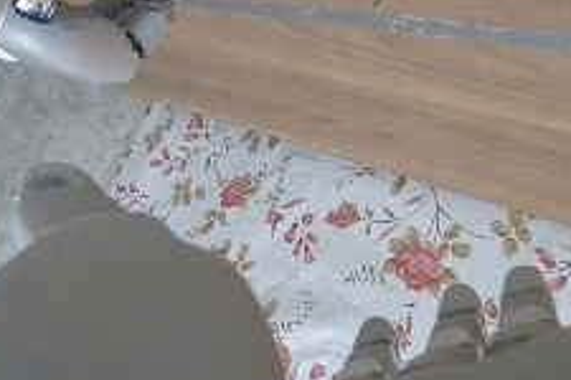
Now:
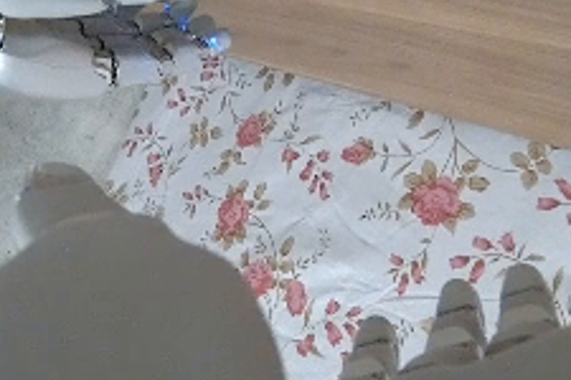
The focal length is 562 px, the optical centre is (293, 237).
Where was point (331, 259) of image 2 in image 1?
[315, 322]
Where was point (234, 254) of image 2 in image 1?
hidden
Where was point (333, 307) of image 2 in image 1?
[318, 371]
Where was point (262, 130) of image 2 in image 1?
[247, 191]
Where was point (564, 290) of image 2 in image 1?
hidden
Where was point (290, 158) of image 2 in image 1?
[274, 220]
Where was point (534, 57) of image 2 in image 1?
[516, 133]
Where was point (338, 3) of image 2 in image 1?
[329, 75]
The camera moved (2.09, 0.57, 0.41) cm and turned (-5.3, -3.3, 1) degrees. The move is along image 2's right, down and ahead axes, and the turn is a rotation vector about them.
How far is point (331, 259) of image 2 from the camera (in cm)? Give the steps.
Match in image 1: (315, 322)
Lens distortion: small, but non-square pixels can throw off triangulation
Depth ≈ 65.2 cm
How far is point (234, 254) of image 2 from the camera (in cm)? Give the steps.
Match in image 1: hidden, so can't triangulate
Depth ≈ 72.3 cm
